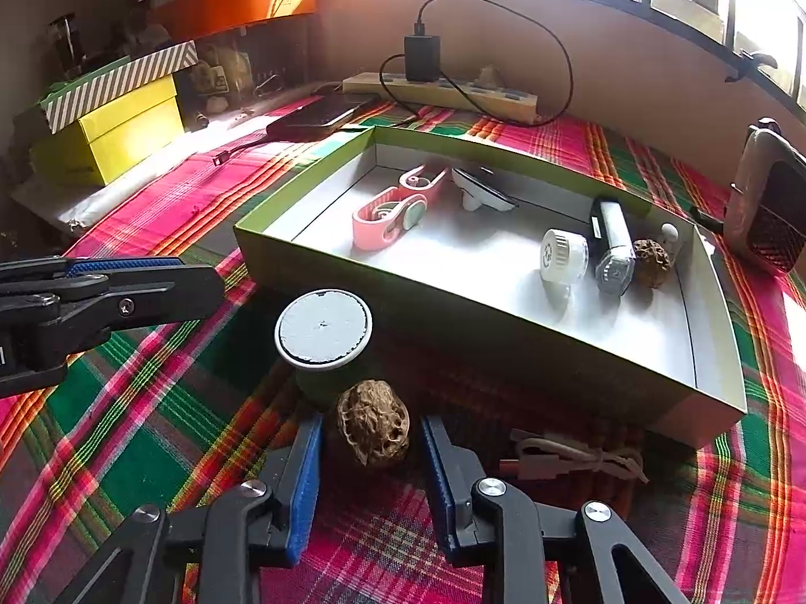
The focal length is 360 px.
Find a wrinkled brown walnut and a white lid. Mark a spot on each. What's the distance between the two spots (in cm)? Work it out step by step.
Wrinkled brown walnut: at (370, 406), depth ≈ 10.6 cm
White lid: at (324, 328), depth ≈ 11.9 cm
Difference across the image ≈ 2.8 cm
Depth difference = 11.9 - 10.6 = 1.3 cm
Straight-line distance = sqrt(difference across the image^2 + depth difference^2) = sqrt(2.8^2 + 1.3^2) = 3.1 cm
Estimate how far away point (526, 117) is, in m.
0.33
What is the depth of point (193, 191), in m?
0.26
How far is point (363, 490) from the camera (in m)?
0.12
